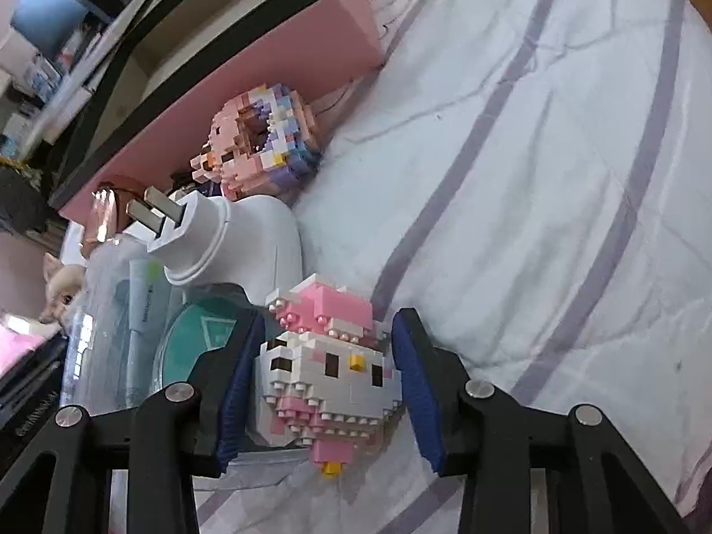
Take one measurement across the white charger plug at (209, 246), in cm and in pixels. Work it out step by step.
Real size ≈ 5.6 cm
Opposite edges: (149, 243), (301, 253)
Apparent size = √((301 − 149)² + (253 − 243)²) = 152 px
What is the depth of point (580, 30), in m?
0.113
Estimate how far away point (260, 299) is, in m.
0.123
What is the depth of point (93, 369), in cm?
12.3
